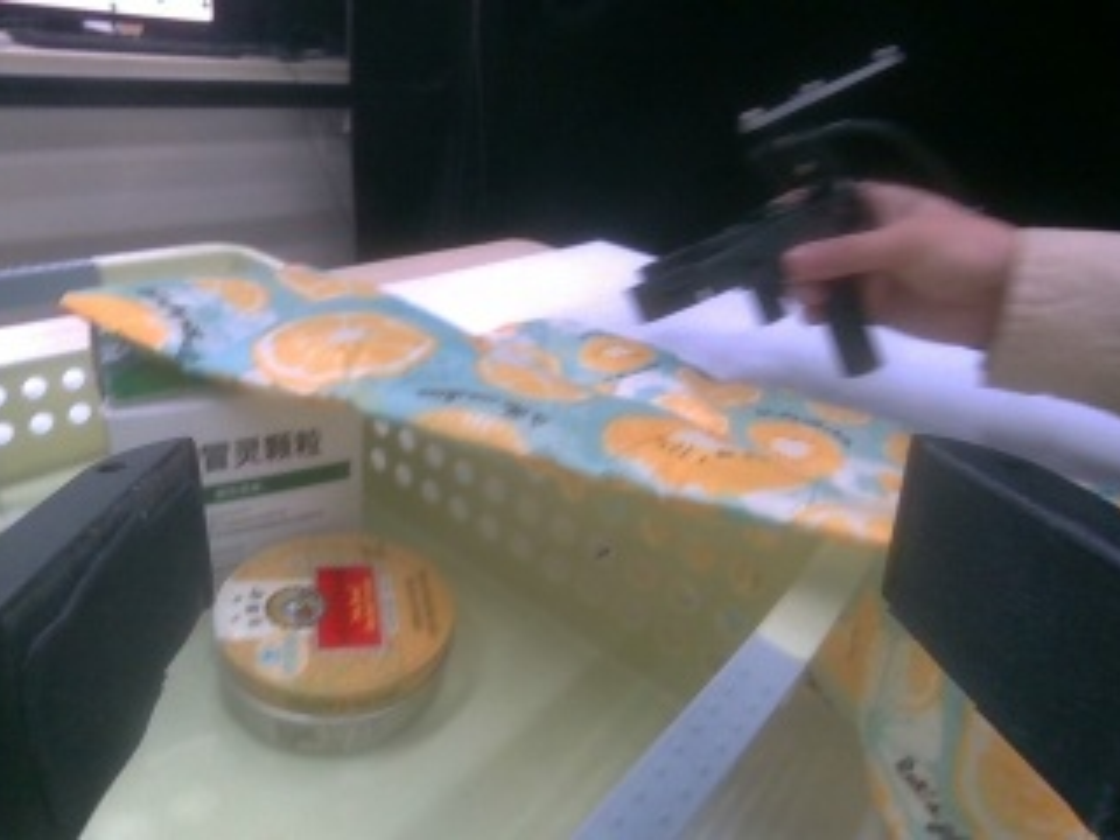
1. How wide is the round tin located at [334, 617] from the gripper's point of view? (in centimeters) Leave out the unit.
6.5
